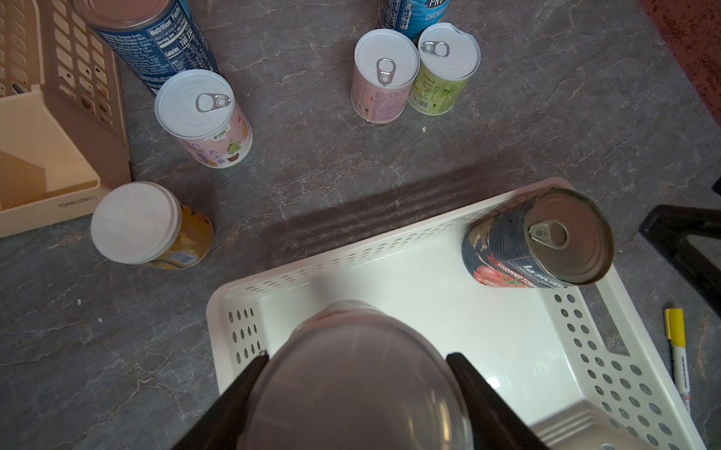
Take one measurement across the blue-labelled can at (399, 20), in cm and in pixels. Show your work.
Physical size ≈ 7.7 cm
Edge pixels: (377, 20), (439, 20)
Size in the image = 439 − 377 = 62 px
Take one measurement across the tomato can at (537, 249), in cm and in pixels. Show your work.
Physical size ≈ 7.2 cm
Edge pixels: (532, 198), (542, 287)
Size in the image = √((542 − 532)² + (287 − 198)²) = 90 px
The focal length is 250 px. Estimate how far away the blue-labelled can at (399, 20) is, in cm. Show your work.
Depth = focal length × physical size ÷ size in the image = 250 × 7.7 ÷ 62 = 31.0 cm
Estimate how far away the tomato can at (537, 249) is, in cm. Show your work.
Depth = focal length × physical size ÷ size in the image = 250 × 7.2 ÷ 90 = 20.0 cm
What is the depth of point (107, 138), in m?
0.268
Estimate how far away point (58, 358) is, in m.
0.245
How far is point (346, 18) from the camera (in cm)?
37.2
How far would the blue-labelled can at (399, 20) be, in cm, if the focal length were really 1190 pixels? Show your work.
Depth = focal length × physical size ÷ size in the image = 1190 × 7.7 ÷ 62 = 147.8 cm
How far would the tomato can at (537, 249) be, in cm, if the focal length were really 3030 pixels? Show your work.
Depth = focal length × physical size ÷ size in the image = 3030 × 7.2 ÷ 90 = 242.4 cm
